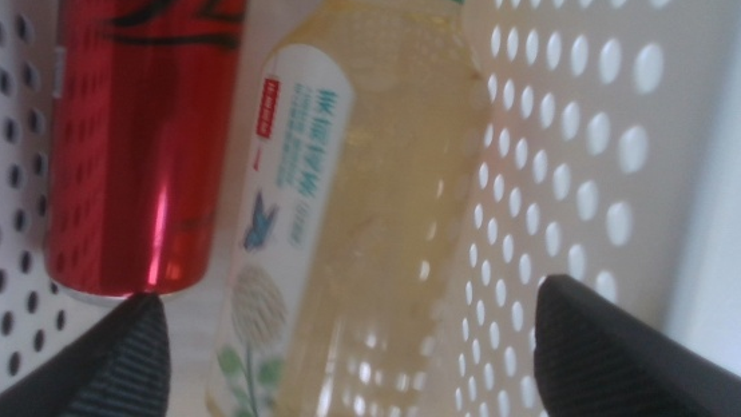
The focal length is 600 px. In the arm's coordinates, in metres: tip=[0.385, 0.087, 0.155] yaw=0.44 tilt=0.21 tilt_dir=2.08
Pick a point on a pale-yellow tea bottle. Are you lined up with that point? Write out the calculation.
Pale-yellow tea bottle: pixel (351, 190)
Going straight down, the gripper lands at: (358, 245)
Error right in the image ≈ -0.001 m
Error up in the image ≈ 0.016 m
Image right, in the arm's axes = (cos(yaw), sin(yaw)) = (cos(0.44), sin(0.44)) = (0.905, 0.426)
Image up, in the arm's axes = (-sin(yaw), cos(yaw)) = (-0.426, 0.905)
Move = error right * image right + error up * image up = -0.001 * (0.905, 0.426) + 0.016 * (-0.426, 0.905) = (-0.008, 0.014) m
Goal = tip + move = (0.385, 0.087) + (-0.008, 0.014) = (0.377, 0.101) m
Length of the move = sqrt((-0.008)^2 + 0.014^2) = 0.016 m
Lined up (within 0.02 m)? 0.016 < 0.02, so yes
